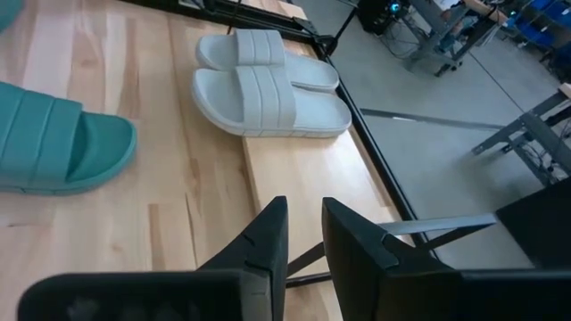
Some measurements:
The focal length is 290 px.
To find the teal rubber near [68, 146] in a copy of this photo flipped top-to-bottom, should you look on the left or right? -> left
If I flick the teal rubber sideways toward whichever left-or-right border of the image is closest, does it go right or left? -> left
